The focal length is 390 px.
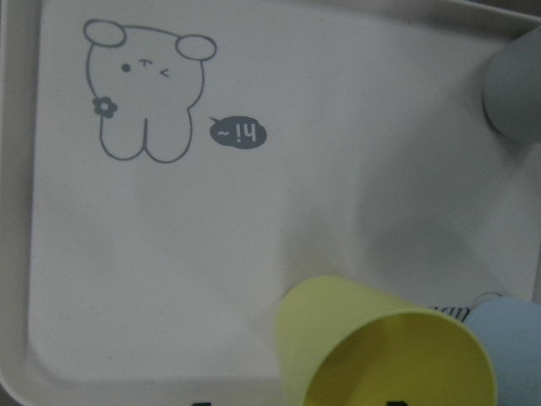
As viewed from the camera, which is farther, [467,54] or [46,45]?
[467,54]

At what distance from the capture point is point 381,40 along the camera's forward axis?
0.681ft

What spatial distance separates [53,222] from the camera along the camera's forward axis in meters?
0.184

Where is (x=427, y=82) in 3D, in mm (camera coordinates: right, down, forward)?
(86, -67, 216)

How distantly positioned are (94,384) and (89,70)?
0.497 ft

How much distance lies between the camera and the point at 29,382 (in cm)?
18.5

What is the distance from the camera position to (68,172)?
183 millimetres

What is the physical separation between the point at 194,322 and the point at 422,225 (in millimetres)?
136

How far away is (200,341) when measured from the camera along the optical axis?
0.204 m

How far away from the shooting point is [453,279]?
0.232 meters

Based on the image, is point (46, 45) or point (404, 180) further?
point (404, 180)

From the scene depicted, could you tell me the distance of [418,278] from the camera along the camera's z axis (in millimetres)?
227

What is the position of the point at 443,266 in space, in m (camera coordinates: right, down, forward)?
(0.101, 0.035, 0.229)

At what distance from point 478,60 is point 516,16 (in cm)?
2.7

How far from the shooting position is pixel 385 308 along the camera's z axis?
0.455 ft

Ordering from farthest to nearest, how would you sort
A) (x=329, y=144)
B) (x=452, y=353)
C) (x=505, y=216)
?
1. (x=505, y=216)
2. (x=329, y=144)
3. (x=452, y=353)

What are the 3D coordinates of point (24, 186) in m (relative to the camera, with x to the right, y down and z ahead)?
(-0.112, -0.009, 0.179)

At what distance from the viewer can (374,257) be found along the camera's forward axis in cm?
22.0

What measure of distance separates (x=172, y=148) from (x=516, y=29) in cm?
19.9

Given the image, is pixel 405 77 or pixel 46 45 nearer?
pixel 46 45

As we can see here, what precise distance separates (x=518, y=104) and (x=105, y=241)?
21.6 centimetres

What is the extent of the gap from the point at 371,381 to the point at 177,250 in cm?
12.0

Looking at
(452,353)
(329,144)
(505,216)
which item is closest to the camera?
(452,353)
